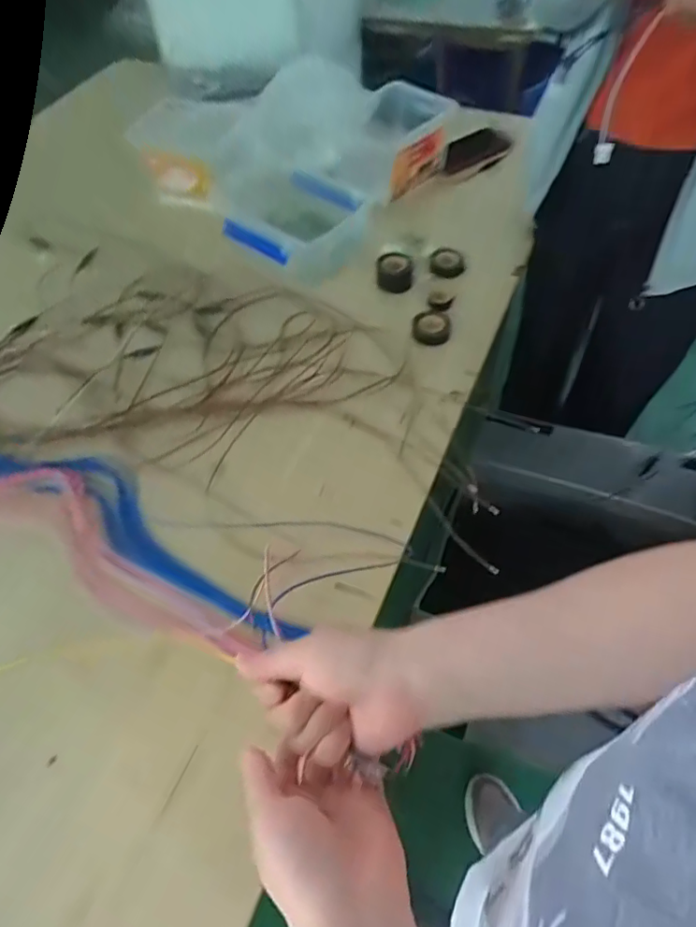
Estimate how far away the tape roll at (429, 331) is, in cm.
80.6
